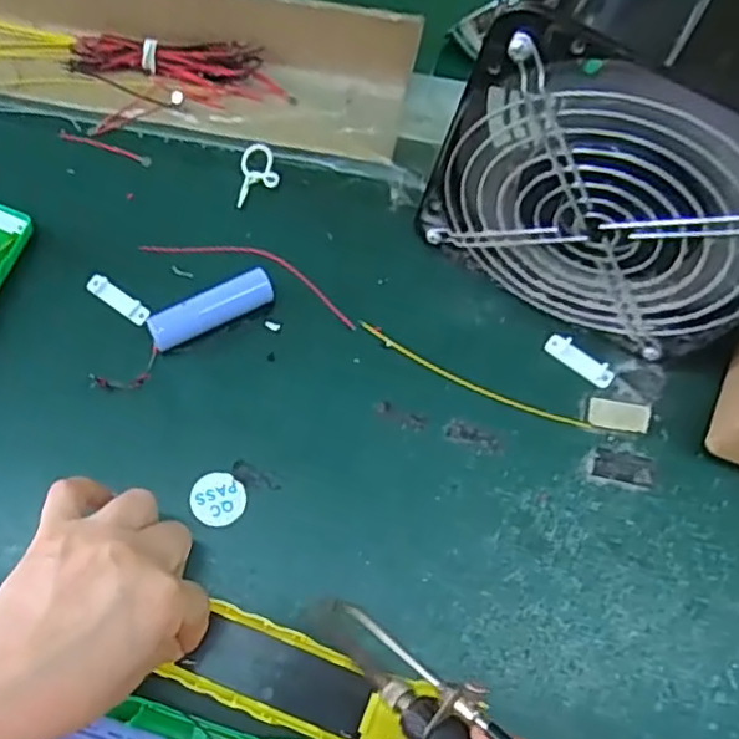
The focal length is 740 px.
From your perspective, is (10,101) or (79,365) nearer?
(79,365)

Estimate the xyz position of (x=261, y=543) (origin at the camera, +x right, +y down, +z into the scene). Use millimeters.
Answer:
(-55, 88, 356)

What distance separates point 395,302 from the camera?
1.353 ft

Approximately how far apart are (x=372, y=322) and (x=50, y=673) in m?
0.243

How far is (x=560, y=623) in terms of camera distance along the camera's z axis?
0.364 meters

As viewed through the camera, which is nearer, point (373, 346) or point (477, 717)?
point (477, 717)

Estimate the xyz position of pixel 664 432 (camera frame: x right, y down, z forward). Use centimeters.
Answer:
(14.5, 3.8, 40.7)

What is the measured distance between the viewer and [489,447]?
0.391 meters

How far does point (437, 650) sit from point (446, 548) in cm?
5.0

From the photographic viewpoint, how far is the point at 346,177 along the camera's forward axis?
437mm

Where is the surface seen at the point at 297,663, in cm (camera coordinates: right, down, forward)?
(-3.4, 14.0, 32.8)

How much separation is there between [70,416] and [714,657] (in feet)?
1.113

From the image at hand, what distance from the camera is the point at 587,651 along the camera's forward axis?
1.186 ft

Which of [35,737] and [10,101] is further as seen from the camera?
[10,101]

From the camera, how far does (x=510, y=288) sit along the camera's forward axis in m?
0.416

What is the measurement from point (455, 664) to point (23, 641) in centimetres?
20.7

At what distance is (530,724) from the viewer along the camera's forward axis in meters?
0.344

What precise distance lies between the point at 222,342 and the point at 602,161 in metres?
0.186

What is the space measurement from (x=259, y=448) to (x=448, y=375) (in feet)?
0.345

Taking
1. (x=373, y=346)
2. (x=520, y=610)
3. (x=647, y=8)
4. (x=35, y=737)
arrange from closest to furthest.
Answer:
1. (x=35, y=737)
2. (x=647, y=8)
3. (x=520, y=610)
4. (x=373, y=346)

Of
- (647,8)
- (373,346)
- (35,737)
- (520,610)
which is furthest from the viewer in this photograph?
(373,346)

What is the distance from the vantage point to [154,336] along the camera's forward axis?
0.376 m

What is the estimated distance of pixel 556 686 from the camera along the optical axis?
1.157 feet
